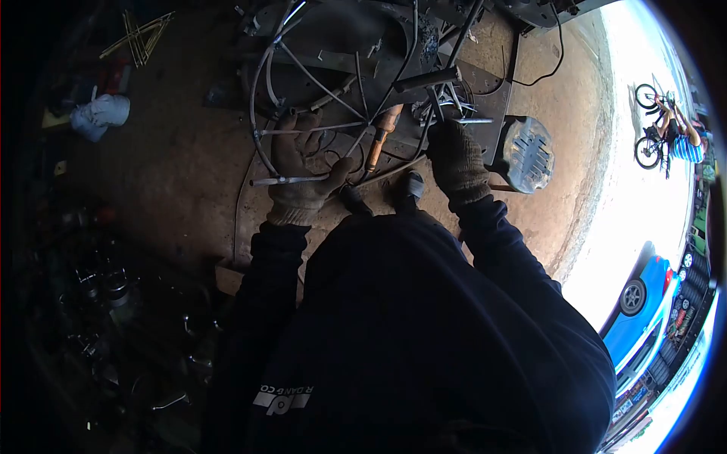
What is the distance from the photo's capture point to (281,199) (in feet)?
0.950

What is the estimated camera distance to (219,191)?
1242mm

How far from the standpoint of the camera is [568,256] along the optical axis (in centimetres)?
167.3

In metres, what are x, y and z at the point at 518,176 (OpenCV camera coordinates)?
(0.601, -0.230, 0.778)

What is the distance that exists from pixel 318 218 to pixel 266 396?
3.856 ft

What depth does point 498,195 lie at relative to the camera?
4.189 feet

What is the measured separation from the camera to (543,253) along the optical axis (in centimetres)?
156.3

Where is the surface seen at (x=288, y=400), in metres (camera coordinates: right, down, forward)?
(-0.068, 0.141, 0.152)

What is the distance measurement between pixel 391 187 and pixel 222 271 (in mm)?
1153

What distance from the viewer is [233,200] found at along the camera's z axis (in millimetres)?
1253

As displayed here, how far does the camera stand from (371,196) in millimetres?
1247

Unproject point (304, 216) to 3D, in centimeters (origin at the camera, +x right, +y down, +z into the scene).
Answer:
(-8.8, -2.5, 31.5)

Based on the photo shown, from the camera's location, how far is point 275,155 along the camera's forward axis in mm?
257

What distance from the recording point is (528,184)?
0.786 m
